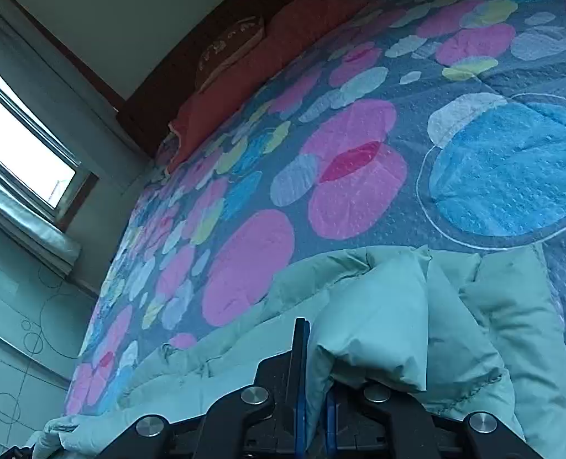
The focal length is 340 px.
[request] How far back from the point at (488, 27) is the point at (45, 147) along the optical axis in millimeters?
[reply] 1488 mm
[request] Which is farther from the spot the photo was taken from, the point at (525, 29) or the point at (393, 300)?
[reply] the point at (525, 29)
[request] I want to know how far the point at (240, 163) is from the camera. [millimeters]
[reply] 648 mm
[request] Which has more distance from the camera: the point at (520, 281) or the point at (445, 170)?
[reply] the point at (445, 170)
